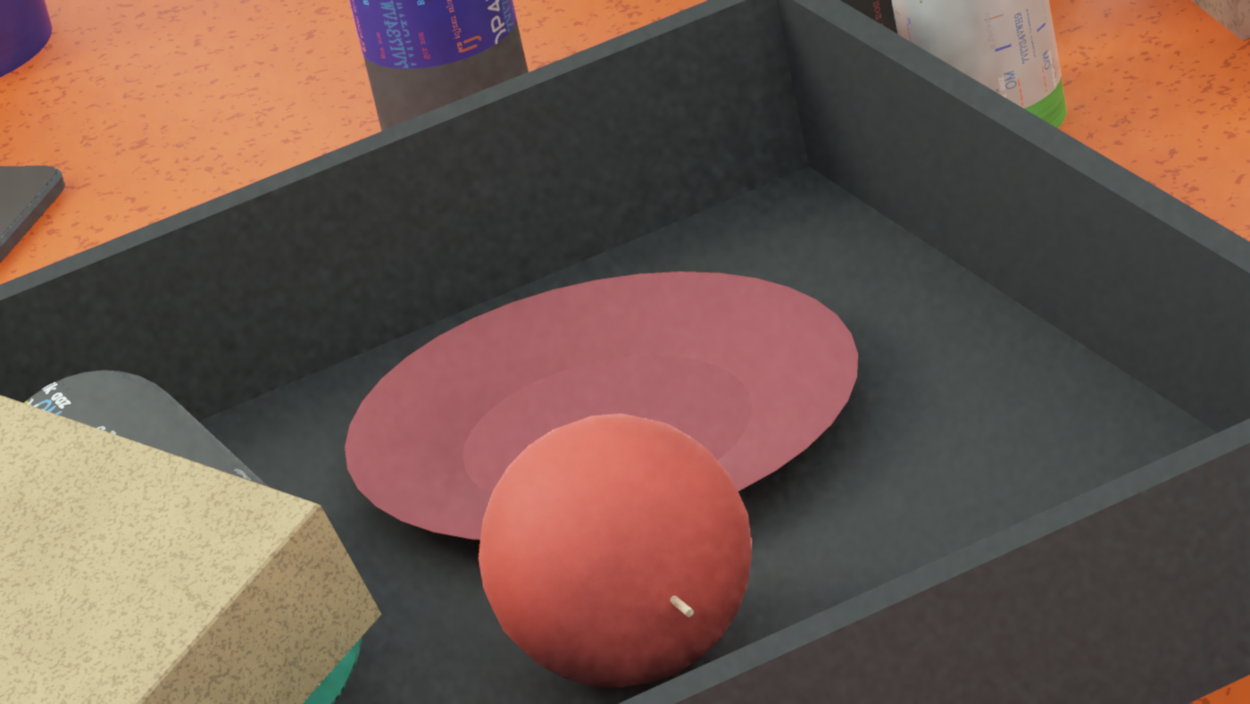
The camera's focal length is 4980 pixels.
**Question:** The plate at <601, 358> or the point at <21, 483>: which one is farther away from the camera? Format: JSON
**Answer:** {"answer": "plate at <601, 358>"}

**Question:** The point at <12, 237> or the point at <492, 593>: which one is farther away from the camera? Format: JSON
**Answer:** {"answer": "point at <12, 237>"}

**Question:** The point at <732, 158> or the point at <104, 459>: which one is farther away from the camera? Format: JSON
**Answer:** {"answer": "point at <732, 158>"}

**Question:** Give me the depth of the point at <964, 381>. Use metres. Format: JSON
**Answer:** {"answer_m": 1.65}

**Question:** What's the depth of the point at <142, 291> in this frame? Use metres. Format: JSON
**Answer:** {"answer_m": 1.70}

